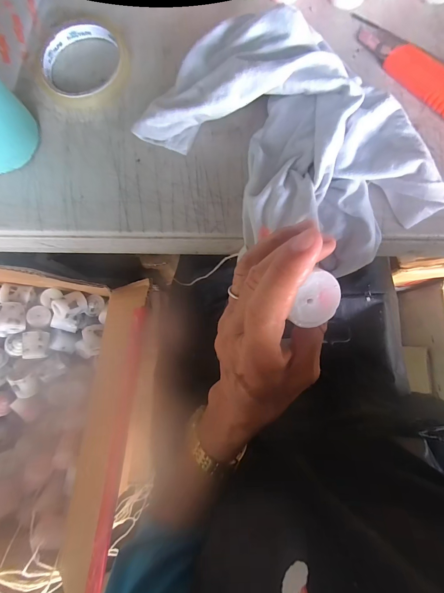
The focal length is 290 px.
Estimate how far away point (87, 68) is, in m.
0.271
